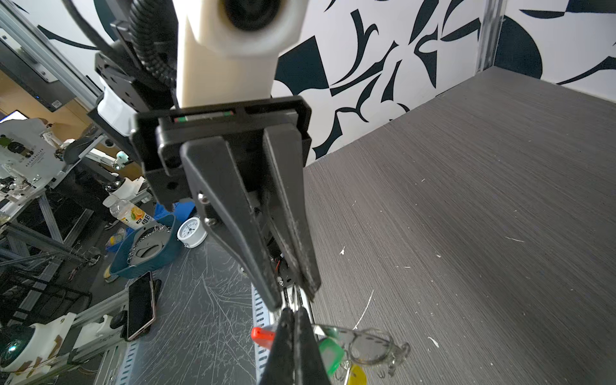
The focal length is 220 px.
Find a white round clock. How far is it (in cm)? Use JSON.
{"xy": [191, 233], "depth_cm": 66.3}
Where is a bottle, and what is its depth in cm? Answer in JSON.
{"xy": [131, 215], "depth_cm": 75.4}
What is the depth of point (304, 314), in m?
0.086
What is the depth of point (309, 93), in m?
0.644
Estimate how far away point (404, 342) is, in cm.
34.1
